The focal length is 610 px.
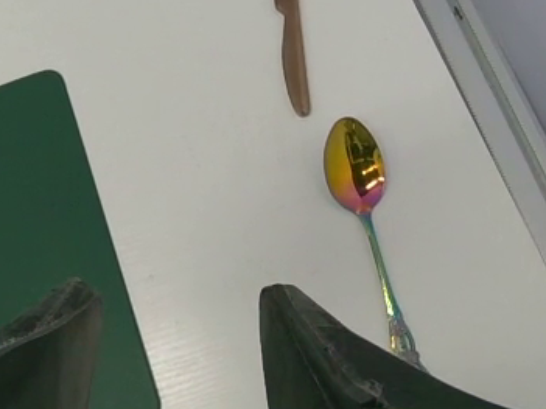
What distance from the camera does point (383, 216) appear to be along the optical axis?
459mm

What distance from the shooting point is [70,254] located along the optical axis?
0.440 meters

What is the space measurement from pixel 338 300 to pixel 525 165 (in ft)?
0.606

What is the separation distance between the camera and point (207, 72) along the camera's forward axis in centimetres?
49.7

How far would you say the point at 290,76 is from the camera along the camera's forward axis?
1.628ft

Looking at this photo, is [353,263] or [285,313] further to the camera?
[353,263]

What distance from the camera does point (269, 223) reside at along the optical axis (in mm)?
454

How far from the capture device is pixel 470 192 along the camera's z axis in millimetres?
468

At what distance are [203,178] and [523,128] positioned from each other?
0.838 ft

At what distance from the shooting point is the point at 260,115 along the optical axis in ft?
1.591

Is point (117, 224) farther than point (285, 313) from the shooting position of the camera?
Yes

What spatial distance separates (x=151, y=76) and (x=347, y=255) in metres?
0.213

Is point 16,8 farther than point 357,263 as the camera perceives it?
Yes

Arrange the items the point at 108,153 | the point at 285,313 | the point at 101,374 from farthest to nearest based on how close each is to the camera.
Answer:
the point at 108,153
the point at 101,374
the point at 285,313

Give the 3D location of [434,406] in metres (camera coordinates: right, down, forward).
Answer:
(0.019, 0.024, 0.076)

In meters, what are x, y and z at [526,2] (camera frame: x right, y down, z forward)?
(0.194, -0.157, 0.505)

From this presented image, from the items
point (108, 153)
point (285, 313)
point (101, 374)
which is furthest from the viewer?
point (108, 153)

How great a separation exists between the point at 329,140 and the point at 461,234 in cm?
11.5

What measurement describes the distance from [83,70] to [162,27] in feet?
0.252

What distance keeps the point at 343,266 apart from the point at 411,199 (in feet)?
0.238

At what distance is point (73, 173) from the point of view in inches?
18.20

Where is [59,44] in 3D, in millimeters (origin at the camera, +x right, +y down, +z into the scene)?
(-182, -137, 504)

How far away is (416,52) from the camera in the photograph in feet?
1.673
